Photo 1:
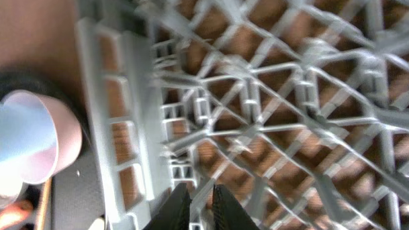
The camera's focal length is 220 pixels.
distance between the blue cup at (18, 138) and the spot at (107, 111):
16.3 centimetres
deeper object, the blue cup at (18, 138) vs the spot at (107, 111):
The blue cup at (18, 138)
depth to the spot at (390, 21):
18.0 centimetres
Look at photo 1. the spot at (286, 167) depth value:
22.0 centimetres
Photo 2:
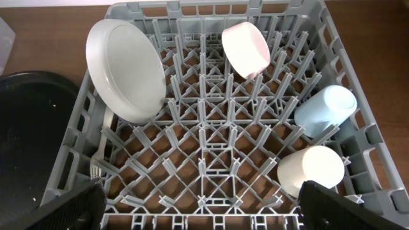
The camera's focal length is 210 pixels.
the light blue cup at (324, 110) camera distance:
33.6 centimetres
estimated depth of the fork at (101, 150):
38.8 centimetres
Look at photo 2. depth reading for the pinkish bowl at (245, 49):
39.6 centimetres
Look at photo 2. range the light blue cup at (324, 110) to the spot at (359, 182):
13.6 centimetres
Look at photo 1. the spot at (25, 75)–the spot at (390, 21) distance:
46.4 centimetres
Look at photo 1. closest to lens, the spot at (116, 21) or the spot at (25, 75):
The spot at (116, 21)
